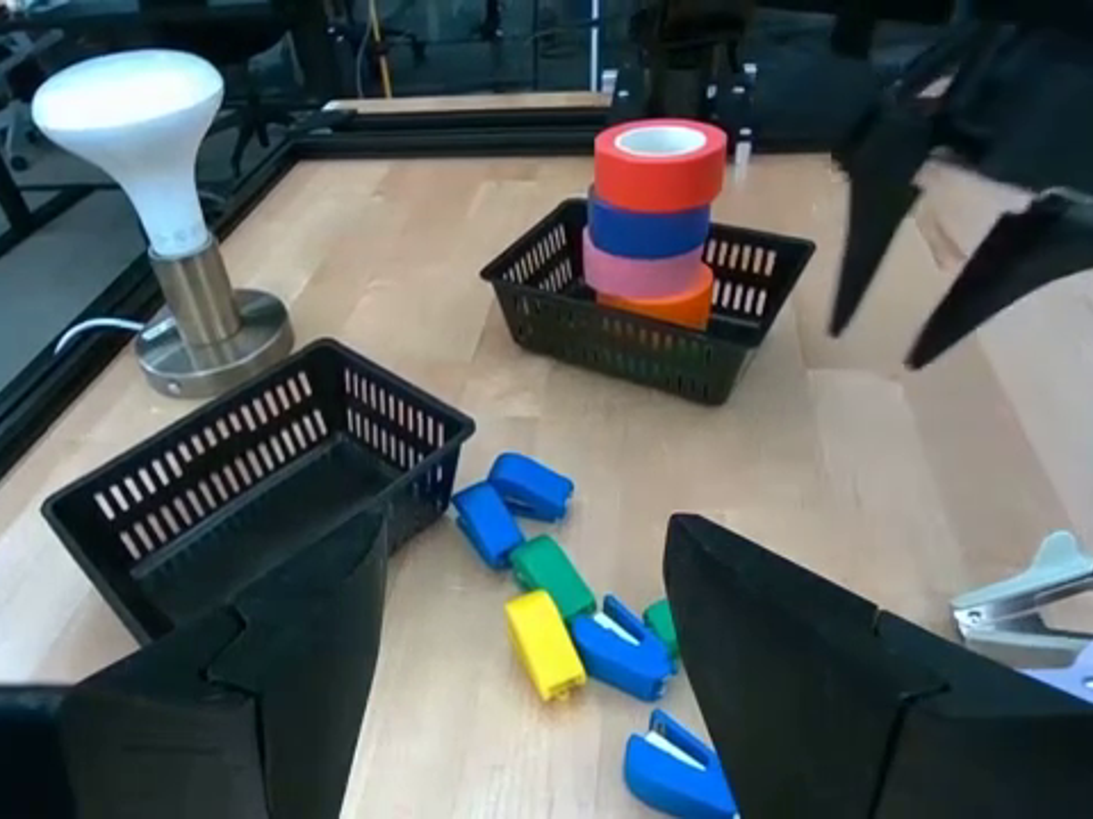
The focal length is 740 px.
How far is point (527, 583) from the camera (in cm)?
30.6
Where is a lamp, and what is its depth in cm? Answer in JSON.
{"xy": [126, 105], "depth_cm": 36.1}
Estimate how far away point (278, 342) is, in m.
0.472
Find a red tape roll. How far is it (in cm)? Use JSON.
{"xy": [659, 155], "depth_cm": 34.5}
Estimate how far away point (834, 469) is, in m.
0.353
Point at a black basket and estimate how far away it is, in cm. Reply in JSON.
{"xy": [679, 360], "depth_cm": 38.5}
